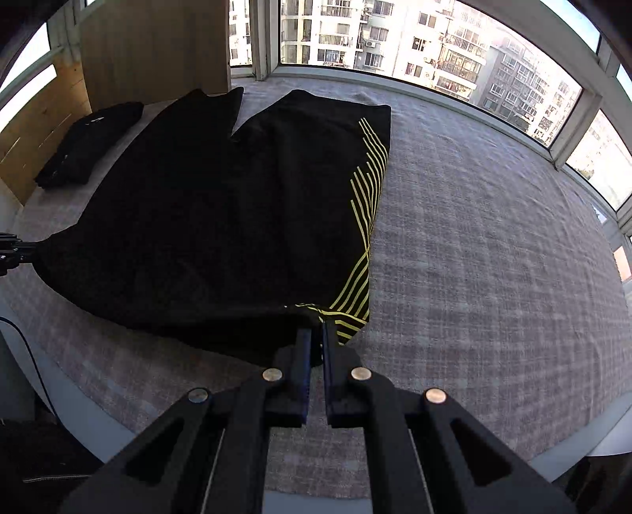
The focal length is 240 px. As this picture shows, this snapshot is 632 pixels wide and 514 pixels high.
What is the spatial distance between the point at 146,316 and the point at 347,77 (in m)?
0.593

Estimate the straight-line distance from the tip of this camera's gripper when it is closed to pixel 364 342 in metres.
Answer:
0.080

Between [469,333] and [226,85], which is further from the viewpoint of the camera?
[226,85]

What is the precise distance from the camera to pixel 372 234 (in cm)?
24.4

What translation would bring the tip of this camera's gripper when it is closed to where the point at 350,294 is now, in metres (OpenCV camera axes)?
(0.028, -0.011, 0.074)

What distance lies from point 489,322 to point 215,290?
0.273m

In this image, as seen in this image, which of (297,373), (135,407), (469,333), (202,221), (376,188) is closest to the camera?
(297,373)

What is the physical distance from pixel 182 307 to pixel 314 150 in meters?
0.245

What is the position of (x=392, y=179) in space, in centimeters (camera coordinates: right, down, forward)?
(9.8, -10.8, 28.6)

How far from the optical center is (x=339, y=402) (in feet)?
0.230

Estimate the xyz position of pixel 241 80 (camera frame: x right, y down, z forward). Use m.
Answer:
(-0.182, -0.449, 0.447)

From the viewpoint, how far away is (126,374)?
0.151m

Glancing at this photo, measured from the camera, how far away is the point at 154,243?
216 millimetres

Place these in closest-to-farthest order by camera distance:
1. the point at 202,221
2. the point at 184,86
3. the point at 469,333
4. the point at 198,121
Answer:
the point at 469,333 < the point at 202,221 < the point at 198,121 < the point at 184,86

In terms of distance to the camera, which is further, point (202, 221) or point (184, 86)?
point (184, 86)

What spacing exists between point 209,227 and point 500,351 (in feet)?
1.073

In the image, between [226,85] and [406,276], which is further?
[226,85]

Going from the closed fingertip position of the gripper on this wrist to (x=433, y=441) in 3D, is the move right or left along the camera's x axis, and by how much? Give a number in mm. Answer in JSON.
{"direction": "right", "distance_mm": 32}

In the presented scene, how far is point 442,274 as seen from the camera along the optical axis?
0.741 feet

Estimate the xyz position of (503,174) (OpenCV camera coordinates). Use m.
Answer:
(0.350, -0.168, 0.330)

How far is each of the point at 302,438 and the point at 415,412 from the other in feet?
0.434

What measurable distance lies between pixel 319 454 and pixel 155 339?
0.166 metres

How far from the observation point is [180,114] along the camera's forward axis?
13.33 inches

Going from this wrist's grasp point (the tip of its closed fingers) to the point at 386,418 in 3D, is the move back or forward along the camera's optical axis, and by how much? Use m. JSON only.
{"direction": "back", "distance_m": 0.072}

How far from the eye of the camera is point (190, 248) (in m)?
0.215

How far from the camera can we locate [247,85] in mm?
430

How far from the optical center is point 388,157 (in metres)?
0.308
